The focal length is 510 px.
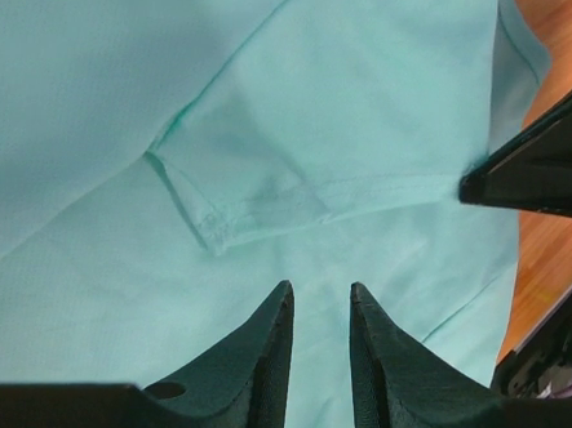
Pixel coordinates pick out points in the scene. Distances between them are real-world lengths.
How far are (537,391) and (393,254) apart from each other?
0.895 feet

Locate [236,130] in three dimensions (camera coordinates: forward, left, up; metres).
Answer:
(0.195, 0.018, 0.032)

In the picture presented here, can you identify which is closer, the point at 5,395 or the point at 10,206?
the point at 5,395

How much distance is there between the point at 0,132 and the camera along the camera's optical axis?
0.154m

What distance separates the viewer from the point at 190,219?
197mm

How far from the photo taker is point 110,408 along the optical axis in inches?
1.29

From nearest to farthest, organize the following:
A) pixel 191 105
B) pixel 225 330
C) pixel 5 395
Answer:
pixel 5 395
pixel 191 105
pixel 225 330

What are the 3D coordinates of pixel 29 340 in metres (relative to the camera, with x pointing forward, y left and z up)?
(0.178, 0.088, -0.044)

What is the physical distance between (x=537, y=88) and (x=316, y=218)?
17.9 cm

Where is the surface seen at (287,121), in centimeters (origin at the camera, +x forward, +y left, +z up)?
(20.5, -0.1, 3.7)

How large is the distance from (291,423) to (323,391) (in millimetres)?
25

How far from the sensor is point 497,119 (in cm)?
28.7

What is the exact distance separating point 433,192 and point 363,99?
2.69 inches

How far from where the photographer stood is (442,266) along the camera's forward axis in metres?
0.304

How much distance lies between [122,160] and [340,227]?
10.9 centimetres

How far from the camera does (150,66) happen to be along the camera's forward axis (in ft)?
0.560

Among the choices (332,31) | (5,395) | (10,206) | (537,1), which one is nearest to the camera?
(5,395)

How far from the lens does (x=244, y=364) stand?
0.087 metres

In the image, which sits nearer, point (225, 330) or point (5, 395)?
point (5, 395)

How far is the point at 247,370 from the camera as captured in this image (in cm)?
8.4

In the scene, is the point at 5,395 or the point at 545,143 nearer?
the point at 5,395

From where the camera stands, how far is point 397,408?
64 mm

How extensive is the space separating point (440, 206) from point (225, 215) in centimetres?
13.7
